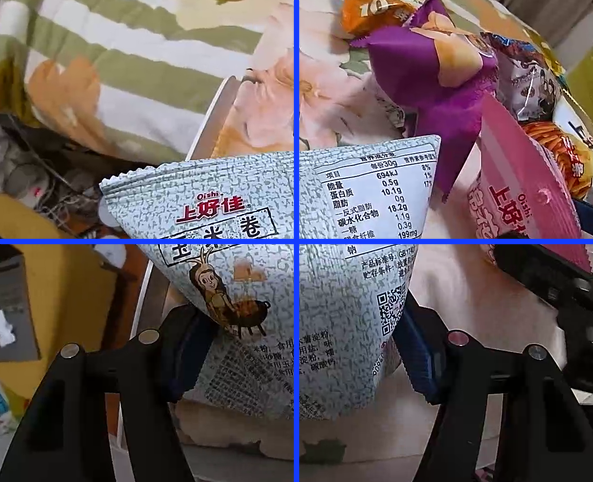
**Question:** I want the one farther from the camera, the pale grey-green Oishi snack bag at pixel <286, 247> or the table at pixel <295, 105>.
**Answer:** the table

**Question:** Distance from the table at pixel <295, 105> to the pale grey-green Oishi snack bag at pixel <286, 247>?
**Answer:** about 0.139 metres

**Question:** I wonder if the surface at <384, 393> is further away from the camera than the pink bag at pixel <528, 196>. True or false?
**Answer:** true

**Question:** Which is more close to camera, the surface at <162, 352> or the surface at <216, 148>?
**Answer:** the surface at <162, 352>

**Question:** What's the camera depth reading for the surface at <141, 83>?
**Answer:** about 0.418 metres

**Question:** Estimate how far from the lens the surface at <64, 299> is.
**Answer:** about 0.452 metres

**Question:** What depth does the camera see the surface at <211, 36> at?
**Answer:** about 0.445 metres

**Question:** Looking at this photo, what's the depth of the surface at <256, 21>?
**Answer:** about 0.468 metres

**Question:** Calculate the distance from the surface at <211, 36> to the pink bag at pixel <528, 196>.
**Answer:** about 0.574 metres

